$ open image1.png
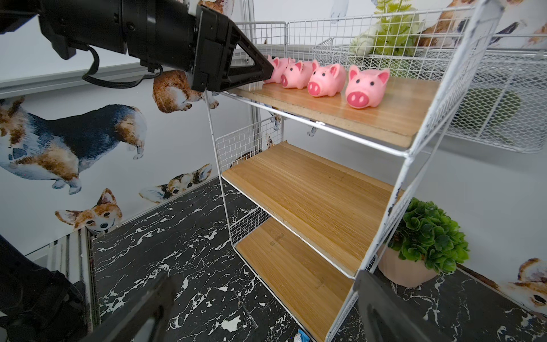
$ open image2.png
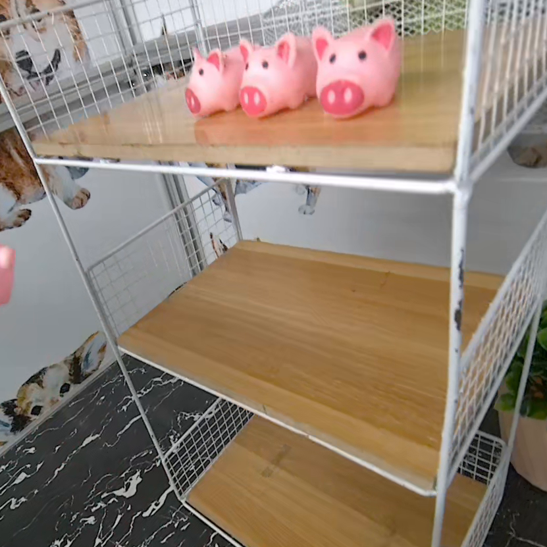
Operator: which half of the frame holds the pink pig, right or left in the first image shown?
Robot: Right
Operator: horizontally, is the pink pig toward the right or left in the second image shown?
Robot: Right
